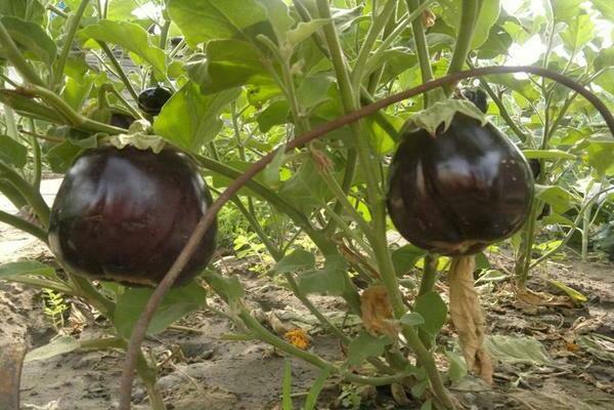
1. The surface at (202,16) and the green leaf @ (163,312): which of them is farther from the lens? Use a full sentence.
In terms of distance to the camera, between the surface at (202,16) and the green leaf @ (163,312) the larger belongs to the green leaf @ (163,312).
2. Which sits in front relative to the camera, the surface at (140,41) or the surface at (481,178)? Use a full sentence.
Of the two, the surface at (140,41) and the surface at (481,178), the one nearest the camera is the surface at (481,178).
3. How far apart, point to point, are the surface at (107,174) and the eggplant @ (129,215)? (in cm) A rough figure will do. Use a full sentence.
The straight-line distance between the surface at (107,174) and the eggplant @ (129,215) is 4 centimeters.
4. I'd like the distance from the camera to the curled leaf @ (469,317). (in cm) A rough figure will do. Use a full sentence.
From the look of it, the curled leaf @ (469,317) is 73 centimeters from the camera.
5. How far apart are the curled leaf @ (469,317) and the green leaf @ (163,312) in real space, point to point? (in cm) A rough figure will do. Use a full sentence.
The estimated distance from the green leaf @ (163,312) to the curled leaf @ (469,317) is 25 centimeters.
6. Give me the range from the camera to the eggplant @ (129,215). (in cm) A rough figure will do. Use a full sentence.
The photo places the eggplant @ (129,215) at a depth of 67 centimeters.
